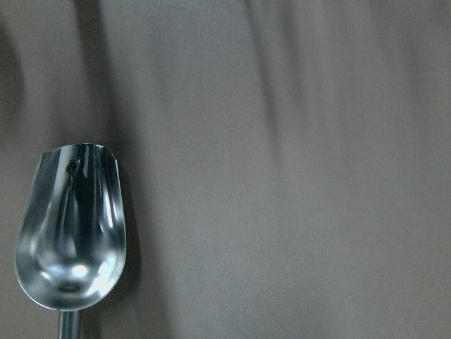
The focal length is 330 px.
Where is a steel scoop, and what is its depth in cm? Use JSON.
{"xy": [70, 234], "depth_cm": 29.5}
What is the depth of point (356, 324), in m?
0.34
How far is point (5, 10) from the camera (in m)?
0.30
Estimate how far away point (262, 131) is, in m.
0.32
